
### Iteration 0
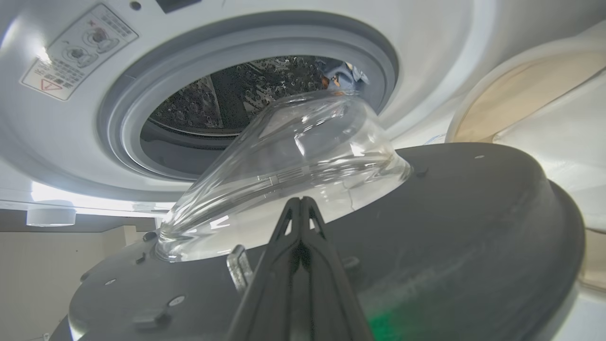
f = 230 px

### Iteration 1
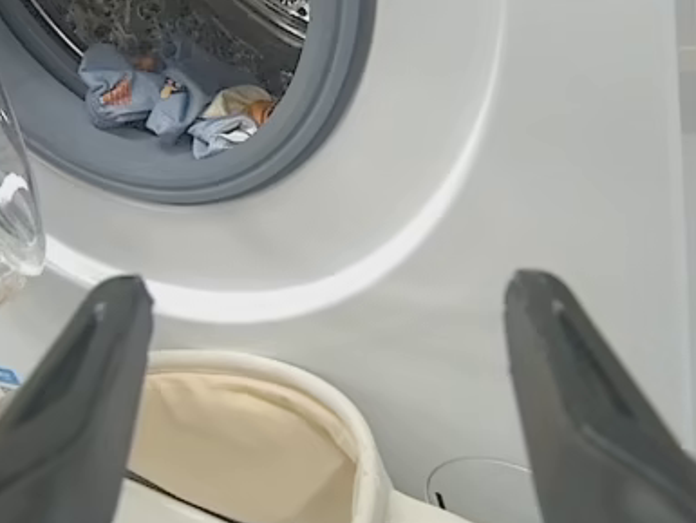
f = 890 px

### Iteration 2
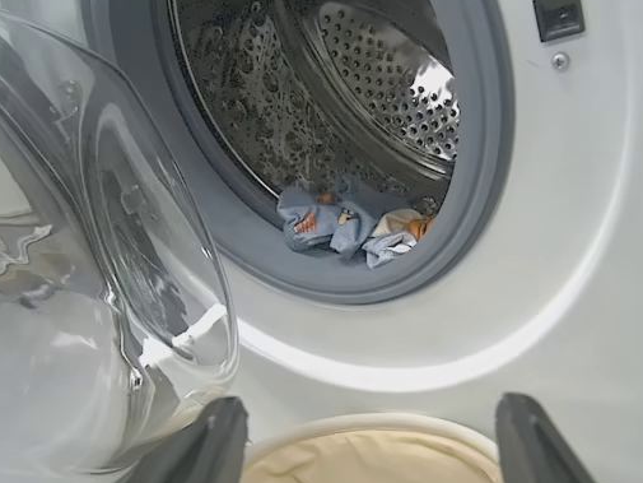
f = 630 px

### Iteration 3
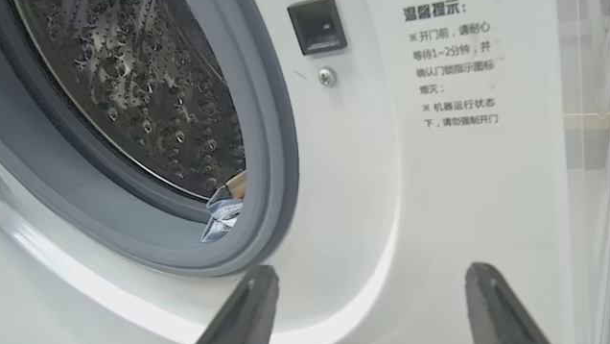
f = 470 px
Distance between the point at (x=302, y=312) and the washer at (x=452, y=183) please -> 19.4 cm
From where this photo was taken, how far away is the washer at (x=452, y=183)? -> 19.4 cm
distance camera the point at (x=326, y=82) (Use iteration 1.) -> 44.9 cm
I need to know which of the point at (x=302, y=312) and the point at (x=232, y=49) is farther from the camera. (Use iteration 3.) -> the point at (x=302, y=312)
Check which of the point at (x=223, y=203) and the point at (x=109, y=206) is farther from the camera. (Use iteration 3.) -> the point at (x=109, y=206)
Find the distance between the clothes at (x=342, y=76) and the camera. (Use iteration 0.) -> 34.4 cm
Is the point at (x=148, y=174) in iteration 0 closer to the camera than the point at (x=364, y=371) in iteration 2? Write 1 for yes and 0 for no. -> 1
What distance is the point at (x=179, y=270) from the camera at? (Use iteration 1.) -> 59.4 cm
